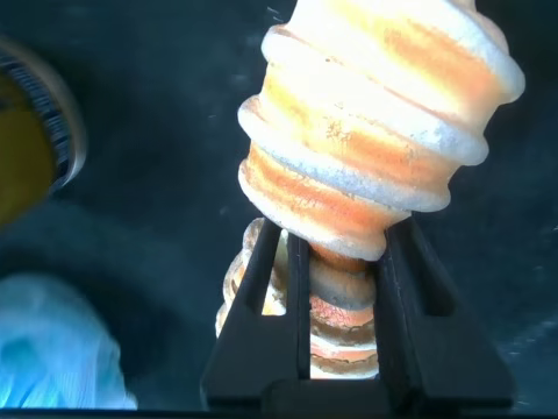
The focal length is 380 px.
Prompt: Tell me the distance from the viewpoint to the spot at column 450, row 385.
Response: about 2.5 inches

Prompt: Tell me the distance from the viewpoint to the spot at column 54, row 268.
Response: about 7.5 inches

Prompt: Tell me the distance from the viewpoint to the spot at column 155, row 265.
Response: about 6.9 inches

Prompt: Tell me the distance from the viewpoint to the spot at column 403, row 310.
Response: about 3.1 inches

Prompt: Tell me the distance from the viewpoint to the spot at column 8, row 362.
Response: about 6.0 inches

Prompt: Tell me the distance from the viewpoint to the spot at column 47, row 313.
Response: about 6.9 inches

